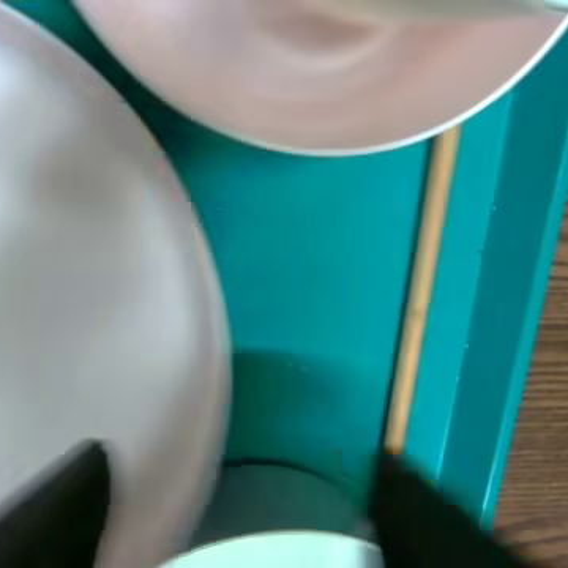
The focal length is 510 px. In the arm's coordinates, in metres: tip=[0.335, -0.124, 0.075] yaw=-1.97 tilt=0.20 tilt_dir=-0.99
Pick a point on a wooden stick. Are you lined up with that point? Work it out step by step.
Wooden stick: pixel (407, 349)
Going straight down, the gripper lands at: (214, 320)
Offset right in the image: about 0.070 m
Offset up in the image: about -0.015 m
Image right, in the arm's axes = (cos(yaw), sin(yaw)) = (cos(-1.97), sin(-1.97)) = (-0.389, -0.921)
Image up, in the arm's axes = (-sin(yaw), cos(yaw)) = (0.921, -0.389)
Move = offset right * image right + offset up * image up = 0.070 * (-0.389, -0.921) + (-0.015) * (0.921, -0.389) = (-0.041, -0.059) m
New position = tip + move = (0.335, -0.124) + (-0.041, -0.059) = (0.294, -0.183) m
Length of the move = sqrt((-0.041)^2 + (-0.059)^2) = 0.072 m
Lined up (within 0.02 m)? 0.072 >= 0.02, so no
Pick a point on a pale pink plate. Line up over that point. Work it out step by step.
Pale pink plate: pixel (313, 84)
Going straight down, the gripper lands at: (214, 320)
Offset right in the image: about 0.029 m
Offset up in the image: about 0.073 m
Image right, in the arm's axes = (cos(yaw), sin(yaw)) = (cos(-1.97), sin(-1.97)) = (-0.389, -0.921)
Image up, in the arm's axes = (-sin(yaw), cos(yaw)) = (0.921, -0.389)
Move = offset right * image right + offset up * image up = 0.029 * (-0.389, -0.921) + 0.073 * (0.921, -0.389) = (0.056, -0.055) m
New position = tip + move = (0.335, -0.124) + (0.056, -0.055) = (0.391, -0.179) m
Length of the move = sqrt(0.056^2 + (-0.055)^2) = 0.078 m
Lined up to begin with (within 0.02 m)? 0.078 >= 0.02, so no
